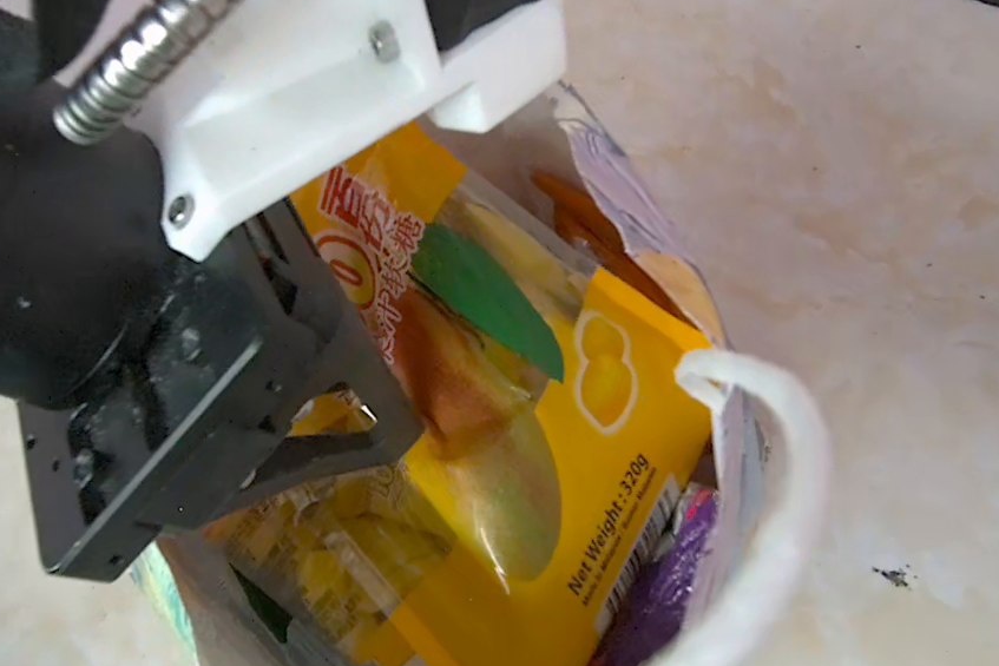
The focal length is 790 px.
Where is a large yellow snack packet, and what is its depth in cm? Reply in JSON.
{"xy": [451, 562], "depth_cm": 24.2}
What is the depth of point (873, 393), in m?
0.380
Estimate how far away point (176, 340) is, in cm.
14.9
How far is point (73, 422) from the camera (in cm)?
16.1
